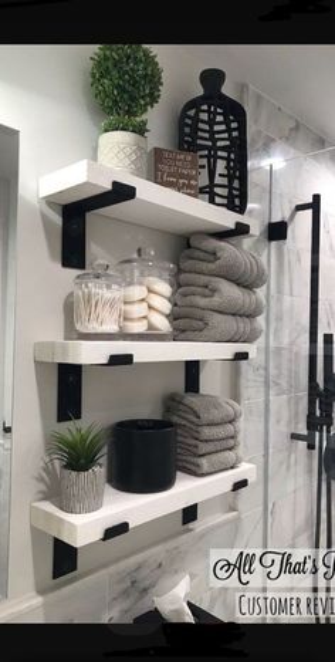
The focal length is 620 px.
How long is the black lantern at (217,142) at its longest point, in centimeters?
28.9 cm.

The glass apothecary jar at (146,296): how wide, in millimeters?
Around 88 mm across.

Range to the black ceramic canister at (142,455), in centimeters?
Looks like 107.0 cm.

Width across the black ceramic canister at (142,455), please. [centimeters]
Close to 12.8 cm.

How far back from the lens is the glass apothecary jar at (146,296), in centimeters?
The camera is 108.8 cm from the glass apothecary jar at (146,296).

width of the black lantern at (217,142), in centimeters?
I'd put it at 14.0 cm.

